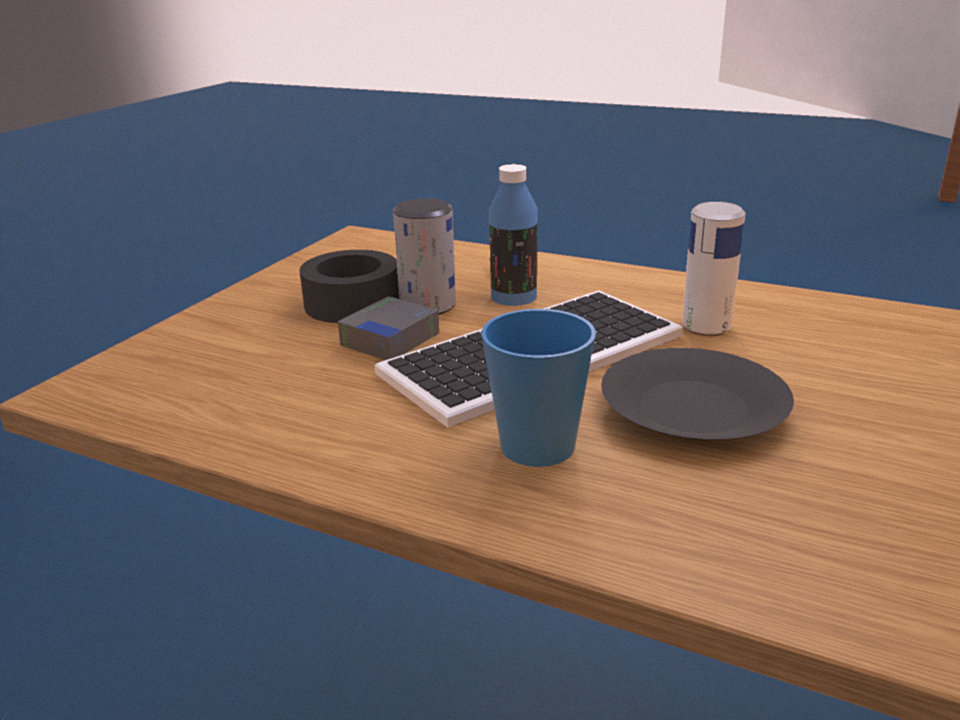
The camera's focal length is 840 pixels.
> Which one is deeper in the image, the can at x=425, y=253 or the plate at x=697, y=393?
The can
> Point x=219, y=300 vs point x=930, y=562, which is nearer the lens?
Point x=930, y=562
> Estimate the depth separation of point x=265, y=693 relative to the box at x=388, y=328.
Approx. 37.3 cm
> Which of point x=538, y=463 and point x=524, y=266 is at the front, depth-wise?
Point x=538, y=463
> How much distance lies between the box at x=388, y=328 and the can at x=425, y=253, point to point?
Approx. 10.8 cm
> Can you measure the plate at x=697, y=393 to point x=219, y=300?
Approx. 58.3 cm
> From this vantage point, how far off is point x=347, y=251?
Approx. 103.0 cm
